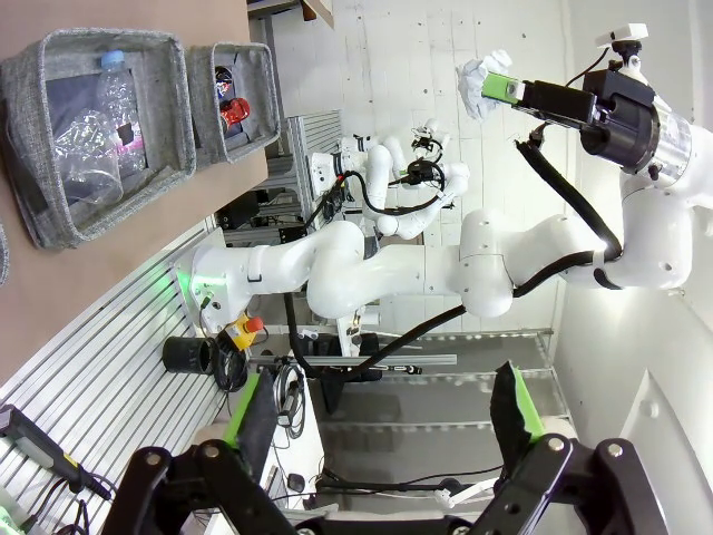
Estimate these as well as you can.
From the look of it, the spot at pixel (559, 152) is 3193 mm from the camera.
The spot at pixel (574, 289) lies at a distance from the spot at pixel (139, 185) of about 3651 mm.
The spot at pixel (441, 20) is at a depth of 2990 mm.
From the lens, the spot at pixel (139, 185) is about 511 mm away.
